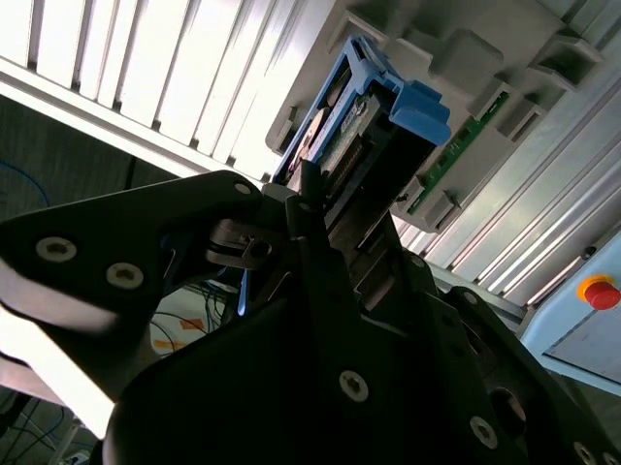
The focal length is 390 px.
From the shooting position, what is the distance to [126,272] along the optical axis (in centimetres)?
7.1

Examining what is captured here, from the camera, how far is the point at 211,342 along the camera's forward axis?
2.76 inches

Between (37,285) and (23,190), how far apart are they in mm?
1655

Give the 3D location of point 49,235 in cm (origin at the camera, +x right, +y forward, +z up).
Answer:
(-4.8, 7.0, -0.1)

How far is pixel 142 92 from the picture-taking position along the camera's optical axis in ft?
1.182

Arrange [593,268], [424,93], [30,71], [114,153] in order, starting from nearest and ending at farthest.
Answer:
[424,93] → [30,71] → [593,268] → [114,153]

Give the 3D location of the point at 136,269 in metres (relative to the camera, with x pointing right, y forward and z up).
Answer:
(-0.032, 0.072, -0.007)

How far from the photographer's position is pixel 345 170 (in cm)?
13.4

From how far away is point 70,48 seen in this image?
0.342 m

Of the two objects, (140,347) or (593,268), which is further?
(593,268)

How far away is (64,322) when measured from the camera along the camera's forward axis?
0.214 feet

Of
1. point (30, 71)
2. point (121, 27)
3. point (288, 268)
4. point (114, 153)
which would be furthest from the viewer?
point (114, 153)

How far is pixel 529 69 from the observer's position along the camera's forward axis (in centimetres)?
32.3

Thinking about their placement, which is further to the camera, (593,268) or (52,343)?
(593,268)

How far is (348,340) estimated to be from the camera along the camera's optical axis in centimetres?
7.5

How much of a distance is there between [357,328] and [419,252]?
1.238ft

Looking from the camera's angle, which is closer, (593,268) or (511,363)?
(511,363)

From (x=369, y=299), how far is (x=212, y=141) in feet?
0.993

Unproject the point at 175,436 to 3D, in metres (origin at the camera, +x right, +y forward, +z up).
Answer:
(-0.019, 0.054, -0.029)

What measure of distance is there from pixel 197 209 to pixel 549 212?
42.0 centimetres

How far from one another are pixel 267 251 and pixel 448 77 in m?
0.153

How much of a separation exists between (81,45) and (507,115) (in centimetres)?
38.9

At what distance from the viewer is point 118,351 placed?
0.225 ft
